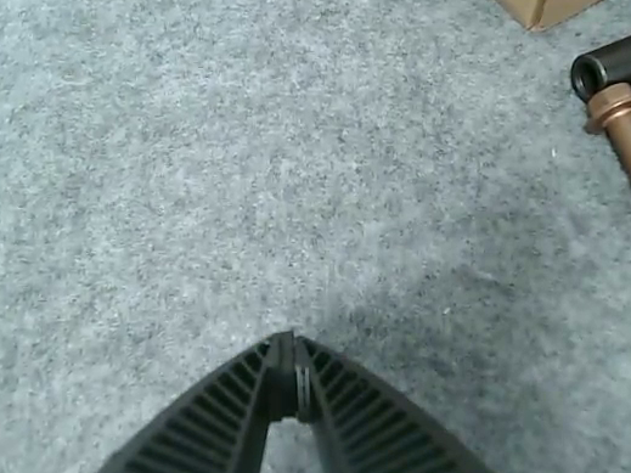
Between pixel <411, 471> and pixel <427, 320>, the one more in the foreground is pixel <411, 471>.
